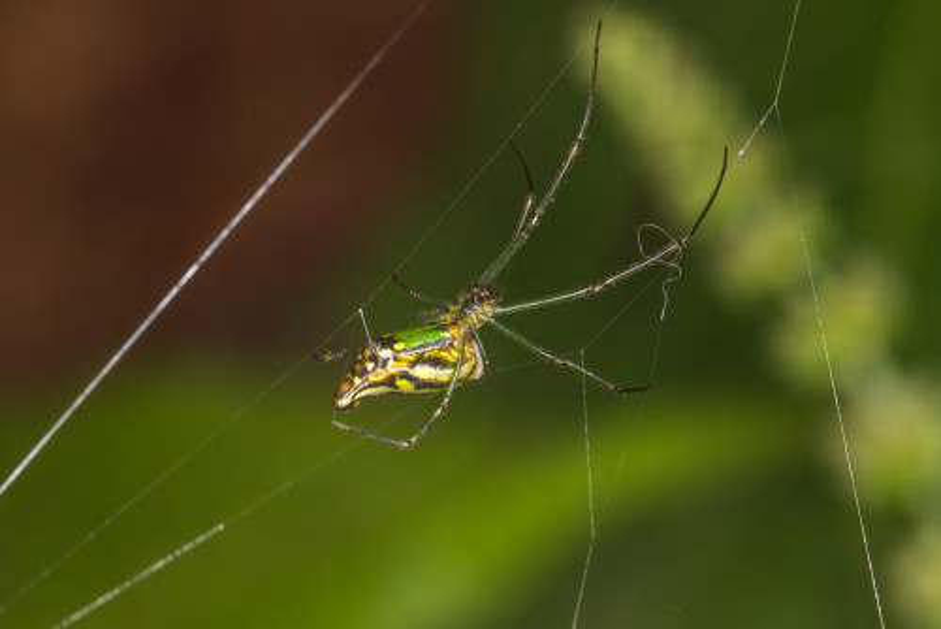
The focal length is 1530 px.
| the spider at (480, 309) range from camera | 0.084 m |
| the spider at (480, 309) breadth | 0.013 m |
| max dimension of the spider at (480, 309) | 0.025 m |
